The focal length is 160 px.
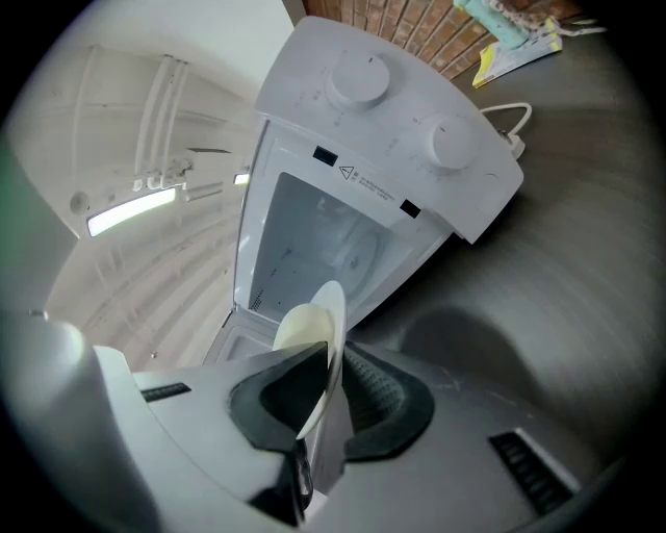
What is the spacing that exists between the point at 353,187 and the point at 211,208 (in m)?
4.153

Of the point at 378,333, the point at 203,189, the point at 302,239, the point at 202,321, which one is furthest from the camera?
the point at 202,321

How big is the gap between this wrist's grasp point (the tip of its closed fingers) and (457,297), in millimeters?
148

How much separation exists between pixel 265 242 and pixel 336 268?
30.3 centimetres

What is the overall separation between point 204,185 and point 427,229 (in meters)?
3.004

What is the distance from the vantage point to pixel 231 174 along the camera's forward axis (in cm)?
244.8

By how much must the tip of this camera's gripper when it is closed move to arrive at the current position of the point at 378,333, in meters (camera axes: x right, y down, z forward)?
(0.078, 0.061, 0.136)

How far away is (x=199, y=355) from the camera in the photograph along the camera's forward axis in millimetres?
3142

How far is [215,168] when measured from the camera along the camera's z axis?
192.7cm

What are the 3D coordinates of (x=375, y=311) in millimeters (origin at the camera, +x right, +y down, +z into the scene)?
(73, 86, 279)

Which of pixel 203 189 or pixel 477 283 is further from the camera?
pixel 203 189

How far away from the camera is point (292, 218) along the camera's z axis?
16.84 inches

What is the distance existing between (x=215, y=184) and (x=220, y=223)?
64.79 inches

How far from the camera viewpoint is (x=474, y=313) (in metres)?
0.120

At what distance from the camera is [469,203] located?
0.372 feet

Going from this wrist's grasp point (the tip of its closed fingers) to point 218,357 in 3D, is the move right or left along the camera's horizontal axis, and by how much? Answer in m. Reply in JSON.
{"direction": "left", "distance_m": 0.208}

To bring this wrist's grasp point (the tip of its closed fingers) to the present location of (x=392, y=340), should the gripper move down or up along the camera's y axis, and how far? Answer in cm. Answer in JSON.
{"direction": "down", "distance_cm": 5.7}

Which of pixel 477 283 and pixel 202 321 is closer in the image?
pixel 477 283

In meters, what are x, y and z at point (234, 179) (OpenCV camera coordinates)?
(-2.022, -1.715, 2.607)

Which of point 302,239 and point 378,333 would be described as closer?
point 378,333

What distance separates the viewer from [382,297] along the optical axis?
0.240 m

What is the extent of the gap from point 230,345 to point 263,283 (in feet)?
0.520

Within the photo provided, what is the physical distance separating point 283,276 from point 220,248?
15.508 feet

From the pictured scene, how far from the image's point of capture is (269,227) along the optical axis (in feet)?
0.655

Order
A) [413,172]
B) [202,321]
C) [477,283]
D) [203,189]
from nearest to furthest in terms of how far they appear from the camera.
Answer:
1. [413,172]
2. [477,283]
3. [203,189]
4. [202,321]

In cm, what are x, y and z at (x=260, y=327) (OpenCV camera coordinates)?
(-15.6, 13.0, 29.6)

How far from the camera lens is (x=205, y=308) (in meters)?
3.709
